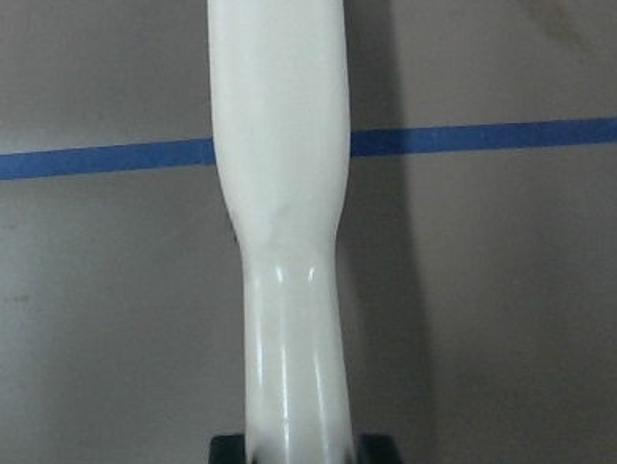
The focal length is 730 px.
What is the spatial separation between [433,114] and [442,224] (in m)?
0.04

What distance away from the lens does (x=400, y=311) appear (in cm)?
28.5

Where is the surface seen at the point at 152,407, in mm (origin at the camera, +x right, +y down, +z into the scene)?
(-59, 67, 275)

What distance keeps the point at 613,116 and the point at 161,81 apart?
0.18 m

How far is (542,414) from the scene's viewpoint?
288mm

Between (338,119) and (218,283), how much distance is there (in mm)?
125

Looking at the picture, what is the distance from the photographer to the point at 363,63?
0.29 meters

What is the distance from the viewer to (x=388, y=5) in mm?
289

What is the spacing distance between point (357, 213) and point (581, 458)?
0.13 m

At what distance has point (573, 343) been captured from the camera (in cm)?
29.0

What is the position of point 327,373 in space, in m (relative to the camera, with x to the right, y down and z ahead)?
(0.004, 0.029, 0.154)

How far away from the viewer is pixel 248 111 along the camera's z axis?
16.6cm

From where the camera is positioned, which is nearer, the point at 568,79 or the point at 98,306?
the point at 98,306

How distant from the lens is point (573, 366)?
11.42 inches

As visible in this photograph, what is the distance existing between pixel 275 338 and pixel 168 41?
0.544ft

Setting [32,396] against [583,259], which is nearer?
[32,396]

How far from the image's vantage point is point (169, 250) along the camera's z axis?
278 millimetres

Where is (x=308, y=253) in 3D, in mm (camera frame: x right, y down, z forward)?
(0, 5, 161)

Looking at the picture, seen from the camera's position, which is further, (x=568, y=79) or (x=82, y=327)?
(x=568, y=79)

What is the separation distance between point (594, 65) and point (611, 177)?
44 mm

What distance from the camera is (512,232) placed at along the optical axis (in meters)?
0.29
